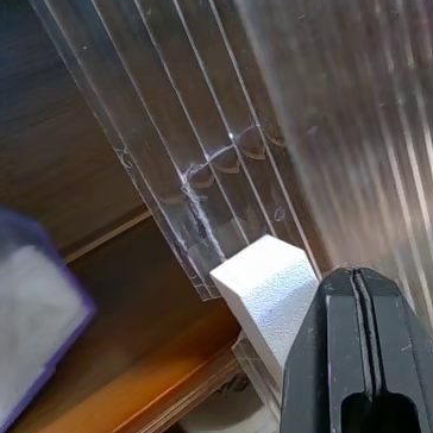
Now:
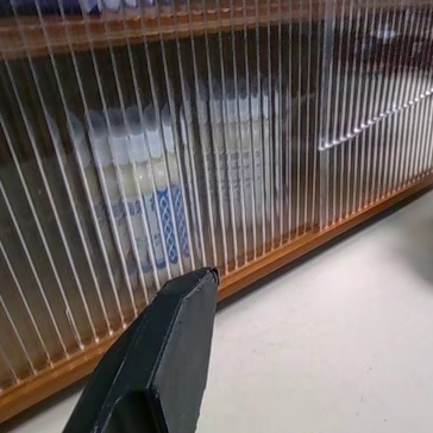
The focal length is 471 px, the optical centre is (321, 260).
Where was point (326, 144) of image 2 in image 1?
out of view
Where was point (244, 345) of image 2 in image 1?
out of view
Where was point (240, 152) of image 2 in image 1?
out of view
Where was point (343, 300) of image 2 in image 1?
out of view
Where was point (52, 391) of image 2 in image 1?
out of view
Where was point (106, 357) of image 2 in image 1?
on the gripper
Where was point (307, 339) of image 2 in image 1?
out of view
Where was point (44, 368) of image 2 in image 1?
out of view
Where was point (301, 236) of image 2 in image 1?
out of view
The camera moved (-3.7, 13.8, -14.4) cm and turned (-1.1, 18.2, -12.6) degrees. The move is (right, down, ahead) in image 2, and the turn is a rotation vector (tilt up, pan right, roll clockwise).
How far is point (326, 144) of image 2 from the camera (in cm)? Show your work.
In image 1: out of view, so can't triangulate
Estimated depth ≈ 30.5 cm
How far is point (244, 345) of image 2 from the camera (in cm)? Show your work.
In image 1: out of view, so can't triangulate
Estimated depth ≈ 26.2 cm
